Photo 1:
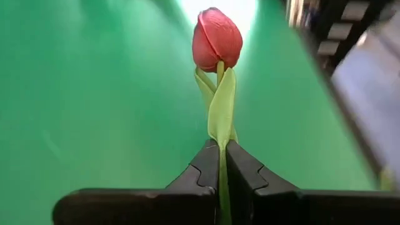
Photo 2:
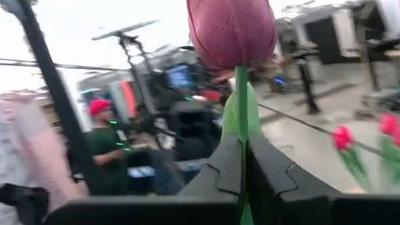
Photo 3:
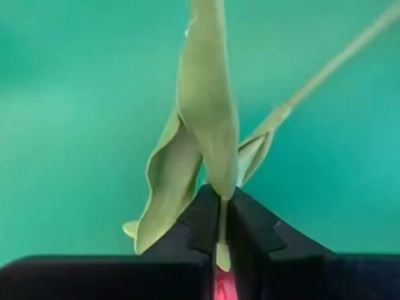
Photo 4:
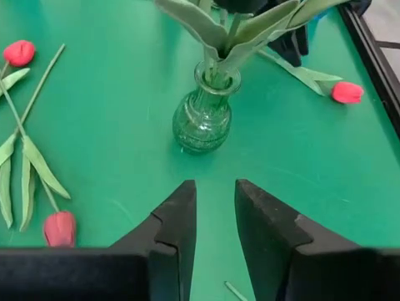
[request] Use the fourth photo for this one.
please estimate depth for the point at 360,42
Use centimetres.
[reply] 56.3
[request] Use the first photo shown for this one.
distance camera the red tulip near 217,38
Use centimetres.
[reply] 12.0
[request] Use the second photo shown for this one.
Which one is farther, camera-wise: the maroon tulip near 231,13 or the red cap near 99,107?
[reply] red cap
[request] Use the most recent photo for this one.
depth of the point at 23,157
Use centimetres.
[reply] 31.9
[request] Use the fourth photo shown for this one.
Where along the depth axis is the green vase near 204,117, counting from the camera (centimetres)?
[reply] 31.6
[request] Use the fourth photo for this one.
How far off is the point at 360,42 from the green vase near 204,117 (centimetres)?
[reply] 44.4
